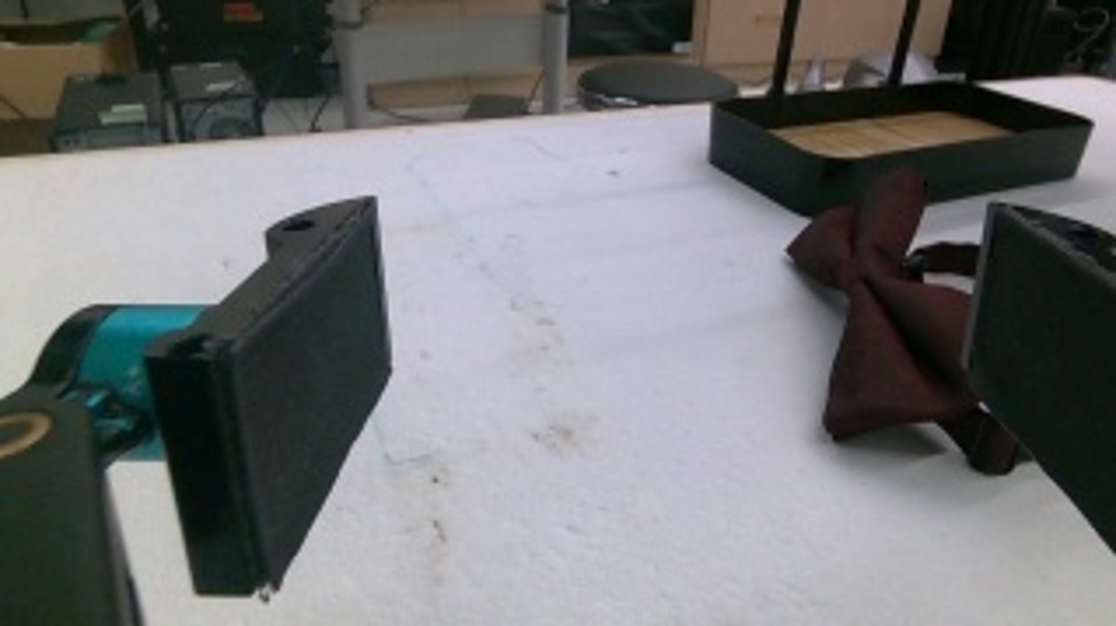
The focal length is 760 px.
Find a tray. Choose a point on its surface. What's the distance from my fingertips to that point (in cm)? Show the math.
Where the fingertips would meet: at (667, 256), depth ≈ 11.4 cm
Tray: at (785, 162), depth ≈ 34.5 cm
Ahead = object depth - fingertip depth = 34.5 - 11.4 = 23.1 cm
Right of the fingertips ≈ 7.3 cm
Down from the fingertips ≈ -2.7 cm
Straight-line distance = √(ahead² + right² + down²) = √(23.1² + 7.3² + (-2.7)²) = 24.4 cm
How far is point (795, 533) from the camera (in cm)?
17.3
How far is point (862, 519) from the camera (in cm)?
17.8
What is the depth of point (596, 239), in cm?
31.0
